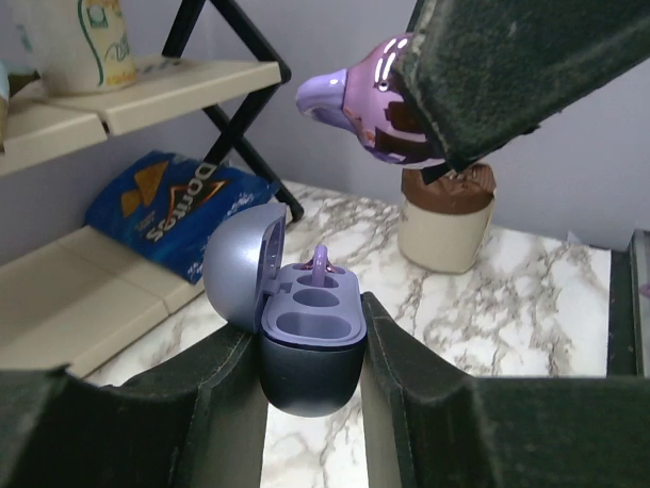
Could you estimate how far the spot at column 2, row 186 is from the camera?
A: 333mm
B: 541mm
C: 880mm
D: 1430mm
B
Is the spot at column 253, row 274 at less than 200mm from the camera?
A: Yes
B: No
A
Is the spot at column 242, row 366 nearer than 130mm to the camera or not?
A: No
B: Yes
B
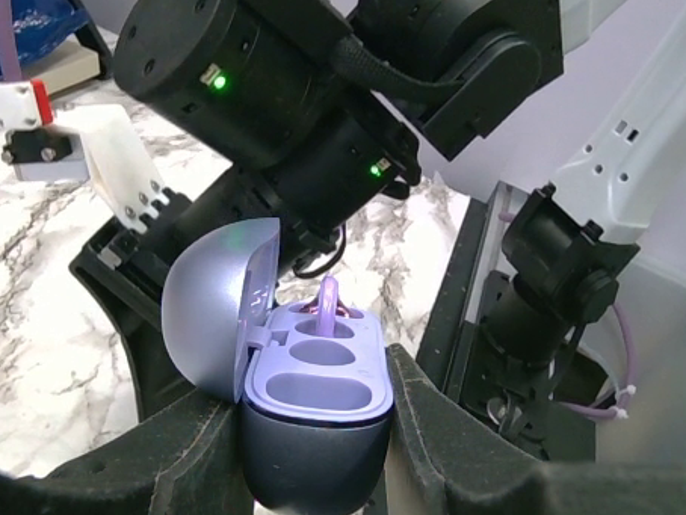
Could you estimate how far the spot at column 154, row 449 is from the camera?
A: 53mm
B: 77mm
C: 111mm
B
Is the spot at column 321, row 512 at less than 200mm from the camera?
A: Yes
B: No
A
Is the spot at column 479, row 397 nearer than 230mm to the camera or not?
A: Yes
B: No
B
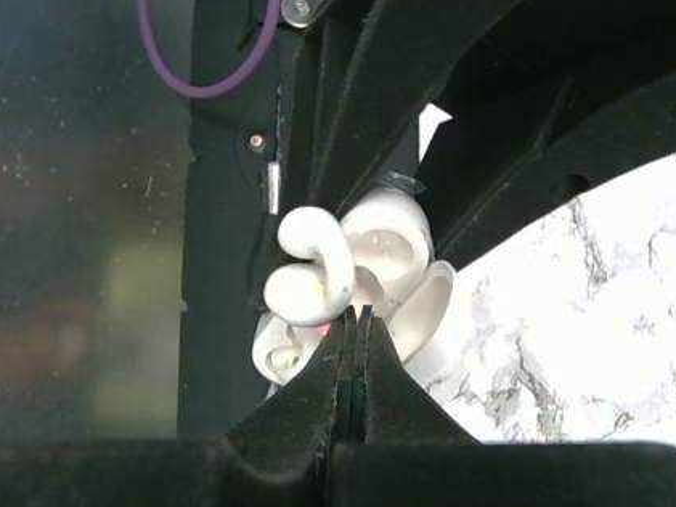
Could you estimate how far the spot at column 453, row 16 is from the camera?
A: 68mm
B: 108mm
B
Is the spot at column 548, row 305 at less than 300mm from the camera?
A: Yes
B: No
B
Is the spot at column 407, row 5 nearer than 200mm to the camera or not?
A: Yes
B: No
A
